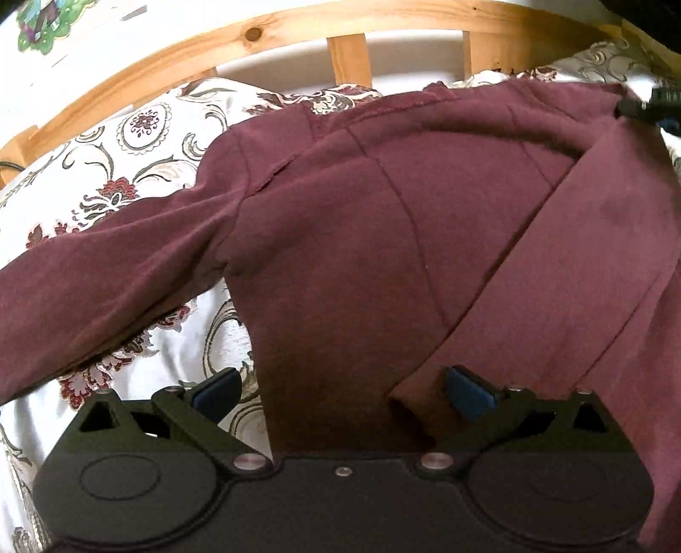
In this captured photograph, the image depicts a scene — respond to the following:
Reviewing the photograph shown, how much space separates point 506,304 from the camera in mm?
158

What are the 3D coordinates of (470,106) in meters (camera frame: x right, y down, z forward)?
(0.109, -0.162, 0.224)

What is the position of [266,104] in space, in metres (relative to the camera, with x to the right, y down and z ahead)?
(-0.088, -0.214, 0.306)

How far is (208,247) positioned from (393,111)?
19.2 cm

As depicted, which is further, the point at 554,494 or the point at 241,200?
the point at 241,200

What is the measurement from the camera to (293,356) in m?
0.17

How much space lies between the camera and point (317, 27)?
0.906ft

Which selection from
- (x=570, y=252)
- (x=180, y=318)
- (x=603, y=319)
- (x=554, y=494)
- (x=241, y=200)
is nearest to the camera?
(x=554, y=494)

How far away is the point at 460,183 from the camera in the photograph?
0.21 metres

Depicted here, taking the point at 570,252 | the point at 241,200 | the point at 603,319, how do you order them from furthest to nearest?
the point at 241,200, the point at 570,252, the point at 603,319

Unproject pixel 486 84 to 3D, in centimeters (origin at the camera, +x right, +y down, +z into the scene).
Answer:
(17.7, -26.2, 30.4)

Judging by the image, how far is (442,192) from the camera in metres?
0.21

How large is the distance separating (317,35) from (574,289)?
14.59 inches

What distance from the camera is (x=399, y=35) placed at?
303 mm

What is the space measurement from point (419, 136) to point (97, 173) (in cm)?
29.9

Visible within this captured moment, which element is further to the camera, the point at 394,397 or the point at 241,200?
the point at 241,200

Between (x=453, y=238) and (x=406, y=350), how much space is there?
0.08 metres

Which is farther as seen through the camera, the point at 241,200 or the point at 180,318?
the point at 241,200

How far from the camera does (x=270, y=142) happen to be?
0.872 feet

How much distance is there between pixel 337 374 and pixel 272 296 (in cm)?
6.5

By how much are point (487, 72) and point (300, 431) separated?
452 millimetres

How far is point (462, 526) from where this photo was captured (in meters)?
0.04

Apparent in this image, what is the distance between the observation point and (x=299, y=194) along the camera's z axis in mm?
224
